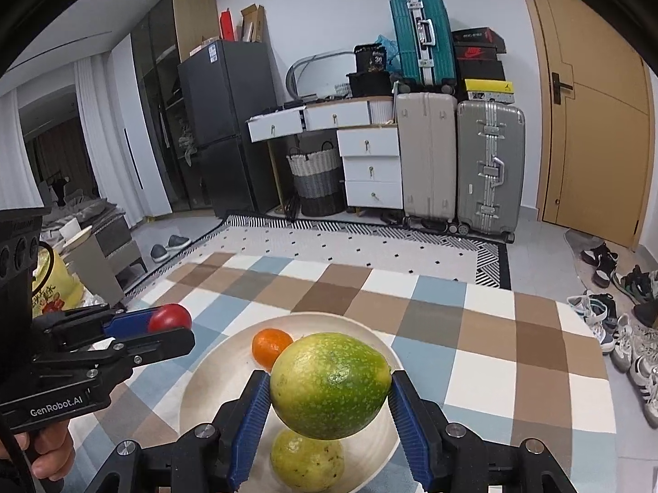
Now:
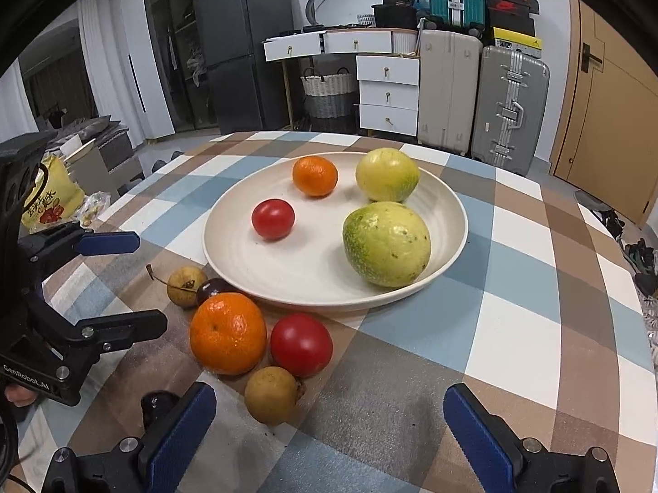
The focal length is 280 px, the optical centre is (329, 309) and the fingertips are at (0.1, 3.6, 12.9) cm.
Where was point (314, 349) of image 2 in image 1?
out of view
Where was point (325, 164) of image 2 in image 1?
[281, 340]
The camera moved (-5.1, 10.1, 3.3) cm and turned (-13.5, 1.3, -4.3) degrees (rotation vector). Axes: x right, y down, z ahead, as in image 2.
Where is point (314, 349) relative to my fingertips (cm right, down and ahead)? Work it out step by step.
Same point in image 1: out of view, so can't triangulate
Estimated depth ≈ 14.0 cm
Right of the camera = (x - centre x) * depth / focal length = (314 - 329) * 14.0 / 280 = -0.8 cm
Down from the camera = (y - centre y) * depth / focal length = (349 - 309) * 14.0 / 280 = 2.0 cm
From the fingertips = (right, down, depth) - fingertips = (-0.8, 2.0, 14.0) - (0.1, 3.6, 12.9) = (-0.9, -1.6, 1.1) cm
Between the fingers? maybe
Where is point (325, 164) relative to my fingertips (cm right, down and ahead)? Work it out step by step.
Same point in image 1: (281, 340)
Lens distortion: too large to triangulate
Estimated depth ≈ 23.9 cm
Right of the camera ≈ -0.4 cm
Down from the camera ≈ -13.7 cm
From the fingertips = (right, down, depth) - fingertips = (-0.4, -13.7, 23.9) - (0.1, 3.6, 12.9) = (-0.5, -17.3, 11.0) cm
Between the fingers? no
